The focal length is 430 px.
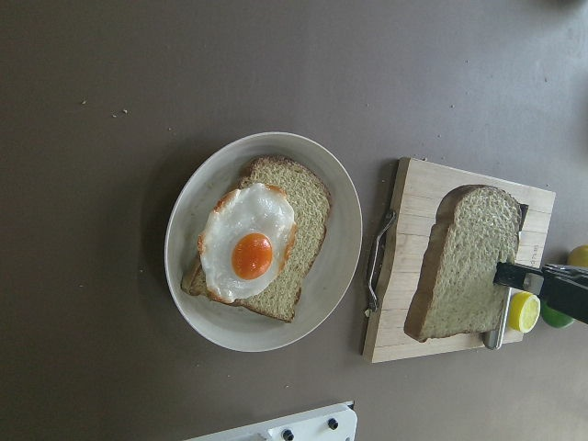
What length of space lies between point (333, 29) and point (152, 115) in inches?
7.56

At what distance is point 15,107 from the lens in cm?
28.3

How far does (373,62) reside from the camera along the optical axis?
0.438m

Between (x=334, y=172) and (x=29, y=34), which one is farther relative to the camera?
(x=334, y=172)

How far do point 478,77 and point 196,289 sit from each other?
42.8 cm

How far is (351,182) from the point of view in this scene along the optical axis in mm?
411

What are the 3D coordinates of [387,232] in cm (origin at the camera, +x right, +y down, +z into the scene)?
(10.5, 1.1, 48.5)

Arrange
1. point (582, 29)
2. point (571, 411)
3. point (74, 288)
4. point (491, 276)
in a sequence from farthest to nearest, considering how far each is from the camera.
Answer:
point (571, 411)
point (582, 29)
point (491, 276)
point (74, 288)

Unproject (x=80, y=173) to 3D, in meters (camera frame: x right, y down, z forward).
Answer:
(-0.156, -0.036, 0.311)

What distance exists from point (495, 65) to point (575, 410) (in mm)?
752

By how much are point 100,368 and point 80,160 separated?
0.543 ft

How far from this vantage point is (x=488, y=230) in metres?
0.387

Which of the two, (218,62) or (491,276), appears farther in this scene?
(491,276)

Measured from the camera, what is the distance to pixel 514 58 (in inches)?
22.14

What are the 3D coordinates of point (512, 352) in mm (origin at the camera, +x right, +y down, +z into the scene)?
(353, 210, 692)

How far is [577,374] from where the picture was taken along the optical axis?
0.853 m

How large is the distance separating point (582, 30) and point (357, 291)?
54.4 centimetres

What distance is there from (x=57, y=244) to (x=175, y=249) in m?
0.084

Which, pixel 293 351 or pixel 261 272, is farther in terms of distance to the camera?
pixel 293 351

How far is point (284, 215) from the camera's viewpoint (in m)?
0.370

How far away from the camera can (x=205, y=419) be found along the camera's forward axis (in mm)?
402

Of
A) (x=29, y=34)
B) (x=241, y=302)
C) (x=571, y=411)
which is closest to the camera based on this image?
(x=29, y=34)

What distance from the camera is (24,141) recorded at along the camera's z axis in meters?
0.289
